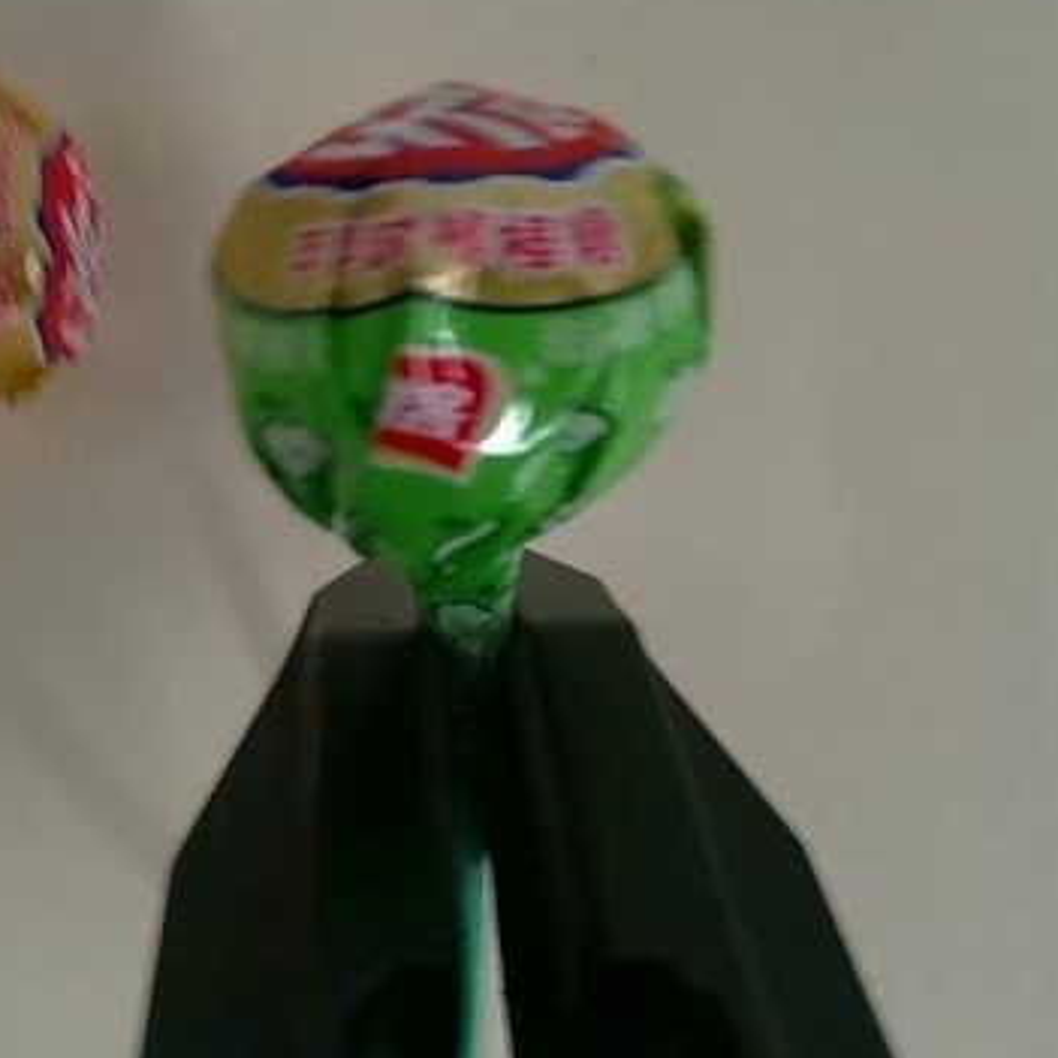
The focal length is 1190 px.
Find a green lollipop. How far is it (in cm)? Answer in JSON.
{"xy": [459, 354], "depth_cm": 6.8}
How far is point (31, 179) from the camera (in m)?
0.12
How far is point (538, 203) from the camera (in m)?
0.07
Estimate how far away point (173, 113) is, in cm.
12.9
